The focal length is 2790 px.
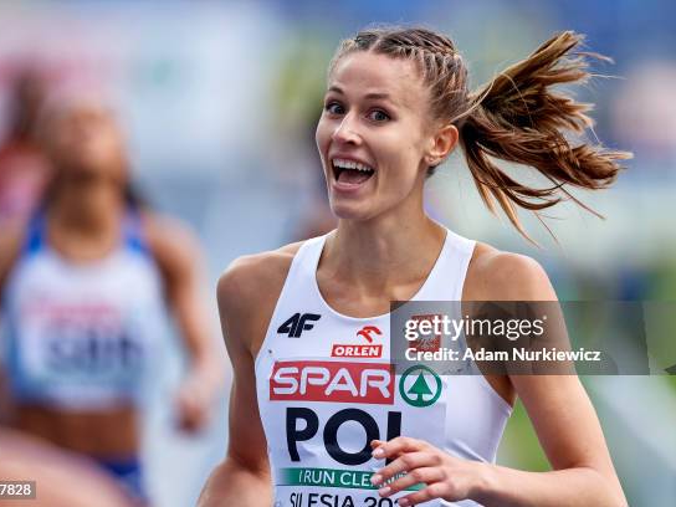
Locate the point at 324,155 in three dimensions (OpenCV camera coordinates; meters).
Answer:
(-0.03, -0.24, 6.78)

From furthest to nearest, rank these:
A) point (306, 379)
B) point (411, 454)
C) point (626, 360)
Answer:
point (626, 360) → point (306, 379) → point (411, 454)

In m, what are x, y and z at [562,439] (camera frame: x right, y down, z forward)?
(0.52, 0.43, 6.47)

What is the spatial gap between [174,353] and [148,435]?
44 centimetres

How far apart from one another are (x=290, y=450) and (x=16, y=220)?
269 inches

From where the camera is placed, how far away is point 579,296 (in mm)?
16915

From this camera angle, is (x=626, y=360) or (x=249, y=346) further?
(x=626, y=360)

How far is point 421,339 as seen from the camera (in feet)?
21.8

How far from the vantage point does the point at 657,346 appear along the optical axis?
411 inches

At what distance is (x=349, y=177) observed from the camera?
6750 mm

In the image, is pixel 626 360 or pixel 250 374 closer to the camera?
pixel 250 374

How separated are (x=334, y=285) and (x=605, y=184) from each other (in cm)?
97

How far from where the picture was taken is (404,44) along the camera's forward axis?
688 centimetres

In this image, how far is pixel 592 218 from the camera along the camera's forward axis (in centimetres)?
1712

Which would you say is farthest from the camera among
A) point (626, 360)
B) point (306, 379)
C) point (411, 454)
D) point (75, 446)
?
point (626, 360)

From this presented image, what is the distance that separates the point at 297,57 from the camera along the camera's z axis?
57.2 ft

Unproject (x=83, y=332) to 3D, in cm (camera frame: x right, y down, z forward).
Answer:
(-113, 35, 1244)

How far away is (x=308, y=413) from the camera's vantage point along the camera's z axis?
21.8 feet

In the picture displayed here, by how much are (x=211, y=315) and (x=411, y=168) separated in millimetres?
7644

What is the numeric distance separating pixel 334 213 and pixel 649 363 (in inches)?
253

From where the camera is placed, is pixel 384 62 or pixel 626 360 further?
pixel 626 360

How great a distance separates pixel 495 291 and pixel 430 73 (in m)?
0.59

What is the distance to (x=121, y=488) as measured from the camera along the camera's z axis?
12268 mm
